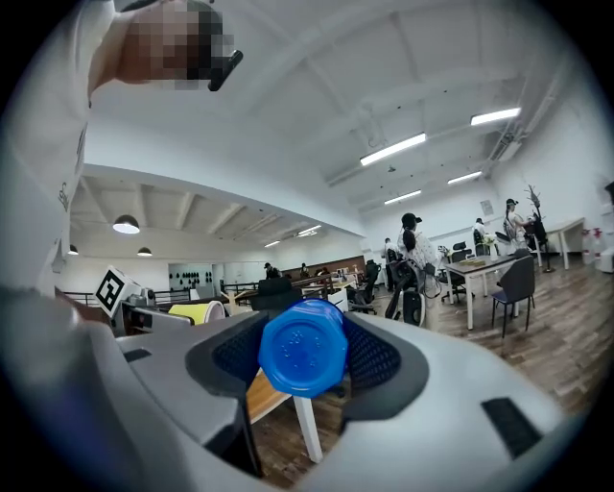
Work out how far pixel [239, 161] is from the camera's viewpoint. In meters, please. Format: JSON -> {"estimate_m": 1.7}
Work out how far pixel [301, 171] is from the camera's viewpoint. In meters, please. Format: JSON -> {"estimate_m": 2.9}
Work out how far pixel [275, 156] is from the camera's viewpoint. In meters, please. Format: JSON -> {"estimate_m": 2.3}
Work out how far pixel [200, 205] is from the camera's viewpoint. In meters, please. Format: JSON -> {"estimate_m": 4.0}
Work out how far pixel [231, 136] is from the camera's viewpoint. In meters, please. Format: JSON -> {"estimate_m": 1.7}
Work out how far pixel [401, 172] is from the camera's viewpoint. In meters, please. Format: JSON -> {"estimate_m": 3.5}
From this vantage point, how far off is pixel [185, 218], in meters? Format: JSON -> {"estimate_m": 4.4}
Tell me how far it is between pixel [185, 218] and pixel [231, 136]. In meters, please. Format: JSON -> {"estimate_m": 4.5}
